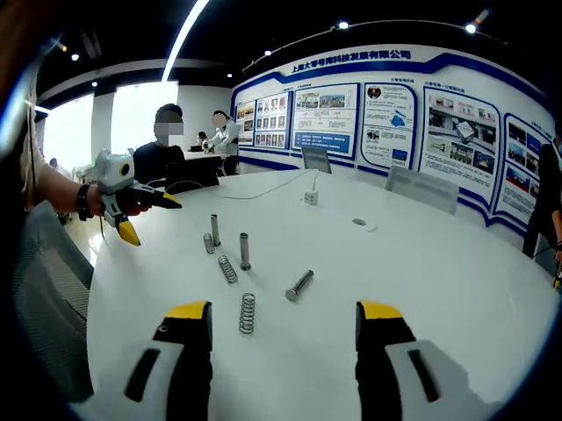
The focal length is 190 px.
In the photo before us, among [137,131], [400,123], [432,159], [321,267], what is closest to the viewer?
[321,267]

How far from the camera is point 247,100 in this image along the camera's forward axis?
11.626 ft

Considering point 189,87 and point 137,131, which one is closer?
point 137,131

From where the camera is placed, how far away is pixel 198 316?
81 mm

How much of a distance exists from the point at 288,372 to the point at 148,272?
0.24 m

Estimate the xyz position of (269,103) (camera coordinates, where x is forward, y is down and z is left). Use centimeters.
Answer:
(303.6, -216.6, 29.3)

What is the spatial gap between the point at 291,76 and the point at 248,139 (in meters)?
1.73

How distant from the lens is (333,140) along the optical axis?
2.28 metres

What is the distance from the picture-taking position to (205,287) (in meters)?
0.22

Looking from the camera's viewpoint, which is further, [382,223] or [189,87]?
[189,87]

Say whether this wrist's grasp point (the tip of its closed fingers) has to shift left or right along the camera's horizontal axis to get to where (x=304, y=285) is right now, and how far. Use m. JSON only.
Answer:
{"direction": "right", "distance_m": 0.023}

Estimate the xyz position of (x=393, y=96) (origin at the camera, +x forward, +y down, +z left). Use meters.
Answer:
(1.477, -1.359, -1.228)

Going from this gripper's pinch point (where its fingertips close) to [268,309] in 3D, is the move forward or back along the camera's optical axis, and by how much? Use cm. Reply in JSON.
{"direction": "forward", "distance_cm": 7.5}

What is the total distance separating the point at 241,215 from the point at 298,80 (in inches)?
117.42

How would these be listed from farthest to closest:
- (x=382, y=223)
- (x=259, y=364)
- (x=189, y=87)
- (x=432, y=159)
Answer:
(x=189, y=87), (x=432, y=159), (x=382, y=223), (x=259, y=364)

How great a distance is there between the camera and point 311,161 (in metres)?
1.97

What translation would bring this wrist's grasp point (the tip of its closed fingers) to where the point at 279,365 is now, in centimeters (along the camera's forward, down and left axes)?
(0.8, 7.9, 0.9)

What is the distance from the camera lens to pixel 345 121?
205.8cm

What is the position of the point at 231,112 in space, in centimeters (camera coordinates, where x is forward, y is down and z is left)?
(413.6, -271.6, 138.5)

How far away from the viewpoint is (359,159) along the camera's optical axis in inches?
81.56

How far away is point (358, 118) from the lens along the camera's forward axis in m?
1.92

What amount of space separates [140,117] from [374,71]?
4486 millimetres

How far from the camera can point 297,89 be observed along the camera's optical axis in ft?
8.14

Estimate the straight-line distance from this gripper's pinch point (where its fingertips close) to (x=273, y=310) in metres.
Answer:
0.09

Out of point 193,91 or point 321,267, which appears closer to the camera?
point 321,267

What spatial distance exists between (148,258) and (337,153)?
2.42 meters

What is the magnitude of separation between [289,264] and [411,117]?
209.7 centimetres
